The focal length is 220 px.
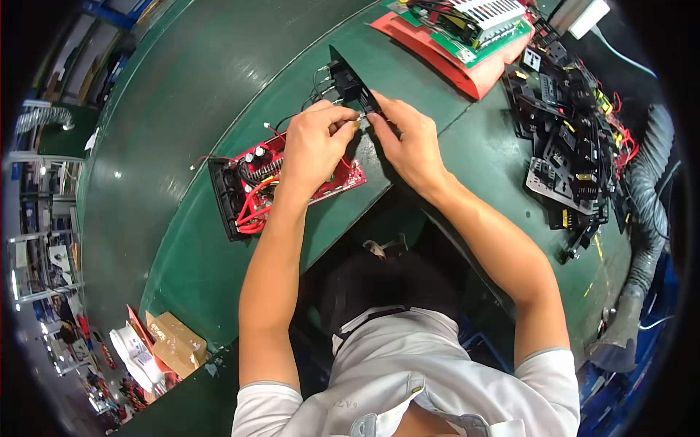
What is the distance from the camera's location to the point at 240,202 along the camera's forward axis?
31.7 cm

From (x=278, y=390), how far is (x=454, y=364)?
22.1cm

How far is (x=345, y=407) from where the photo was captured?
181mm

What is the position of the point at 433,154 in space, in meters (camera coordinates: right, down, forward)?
(0.101, -0.078, 0.236)

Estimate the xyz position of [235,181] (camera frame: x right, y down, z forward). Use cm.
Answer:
(-17.6, -6.5, 32.2)

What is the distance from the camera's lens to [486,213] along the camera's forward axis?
0.237m

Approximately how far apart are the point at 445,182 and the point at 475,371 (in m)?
0.246

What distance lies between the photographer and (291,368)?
265 millimetres

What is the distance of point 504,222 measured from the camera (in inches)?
9.35

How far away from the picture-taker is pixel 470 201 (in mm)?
242

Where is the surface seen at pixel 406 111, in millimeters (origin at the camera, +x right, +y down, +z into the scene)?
(69, -125, 224)

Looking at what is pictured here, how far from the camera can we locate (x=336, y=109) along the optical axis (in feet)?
0.795

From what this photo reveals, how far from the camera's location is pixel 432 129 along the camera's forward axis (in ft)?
0.751

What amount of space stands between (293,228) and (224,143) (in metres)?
0.235

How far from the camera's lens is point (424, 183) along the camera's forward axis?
0.821 feet

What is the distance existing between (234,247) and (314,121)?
0.259m
